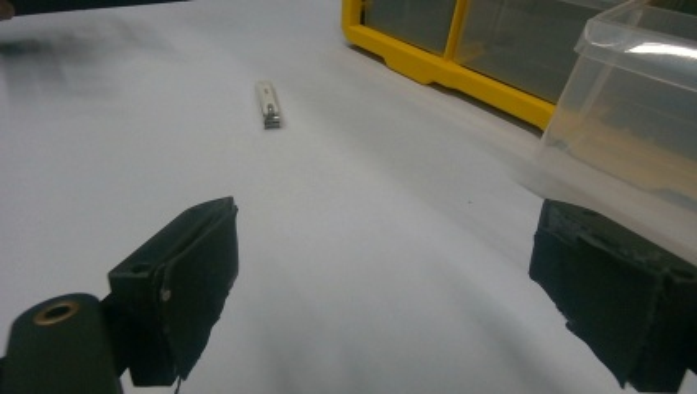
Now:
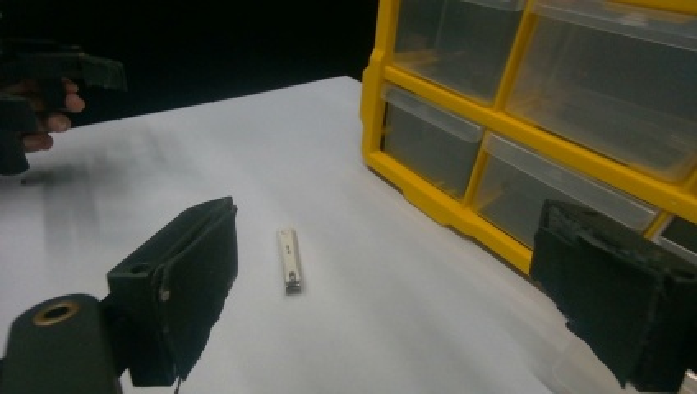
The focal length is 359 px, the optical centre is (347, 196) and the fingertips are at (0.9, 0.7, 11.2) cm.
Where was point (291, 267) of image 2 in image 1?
[269, 101]
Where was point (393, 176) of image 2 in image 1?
[374, 44]
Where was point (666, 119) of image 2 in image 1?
out of view
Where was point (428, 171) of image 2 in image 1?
[409, 35]
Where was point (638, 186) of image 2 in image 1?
out of view
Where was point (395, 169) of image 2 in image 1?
[375, 37]
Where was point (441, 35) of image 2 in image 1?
out of view
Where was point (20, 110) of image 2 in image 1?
out of view
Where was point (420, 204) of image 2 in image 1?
[402, 68]
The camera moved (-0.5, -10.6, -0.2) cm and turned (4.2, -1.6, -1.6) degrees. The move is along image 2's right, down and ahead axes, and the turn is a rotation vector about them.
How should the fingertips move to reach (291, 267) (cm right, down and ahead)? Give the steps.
Match in image 1: (269, 101)
Lens distortion: small
Without the rotation = (269, 101) rotated by (-4.2, 1.6, 1.6) degrees = (283, 127)
Disparity in y = 127 - 267 = -140 px
Pixels from centre = 127 - 196 = -69 px
Depth = (focal length * move down - pixels from centre * move ahead) / disparity = (359 * (-10.6) - (-69) * (-0.2)) / (-140) = (-3805.4 - 13.8) / (-140) = -3819.2 / (-140) = 27.3 cm
Right of the camera = (x - centre x) * depth / focal length = (291 - 347) * 27.3 / 359 = -4.3 cm
Down from the camera = (y - centre y) * depth / focal length = (267 - 196) * 27.3 / 359 = 5.4 cm
Offset = (right, down, depth) - fingertips = (-4.3, 5.4, 27.3) - (0.9, 0.7, 11.2) = (-5.2, 4.7, 16.1) cm
Between the fingers? no
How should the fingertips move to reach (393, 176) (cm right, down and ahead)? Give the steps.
Match in image 1: (374, 44)
Lens distortion: small
Without the rotation = (374, 44) rotated by (-4.2, 1.6, 1.6) degrees = (387, 75)
Disparity in y = 75 - 176 = -101 px
Pixels from centre = 75 - 196 = -121 px
Depth = (focal length * move down - pixels from centre * move ahead) / disparity = (359 * (-10.6) - (-121) * (-0.2)) / (-101) = (-3805.4 - 24.2) / (-101) = -3829.6 / (-101) = 37.9 cm
Right of the camera = (x - centre x) * depth / focal length = (393 - 347) * 37.9 / 359 = 4.9 cm
Down from the camera = (y - centre y) * depth / focal length = (176 - 196) * 37.9 / 359 = -2.1 cm
Offset = (right, down, depth) - fingertips = (4.9, -2.1, 37.9) - (0.9, 0.7, 11.2) = (4.0, -2.8, 26.7) cm
Between the fingers? no
